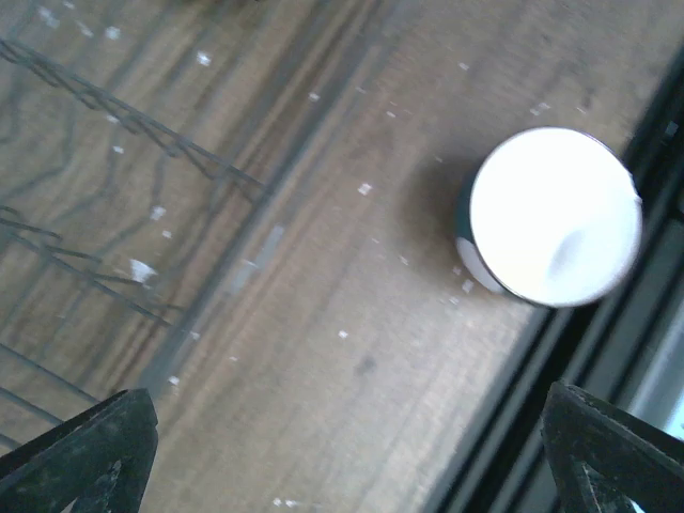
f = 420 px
### Please give distance of the surface at (483,86) from the surface at (631,448). Tell me briefly.
Somewhere around 314 millimeters.

### closest to cam between the surface at (483,86) and the surface at (631,448)? Tell me briefly.
The surface at (631,448) is closer.

### What distance separates the surface at (0,385) from the camera? Tell me briefly.
I'd estimate 274 millimeters.

### How distant is the surface at (212,391) from the surface at (0,385)? Tell me briefly.
Somewhere around 137 millimeters.

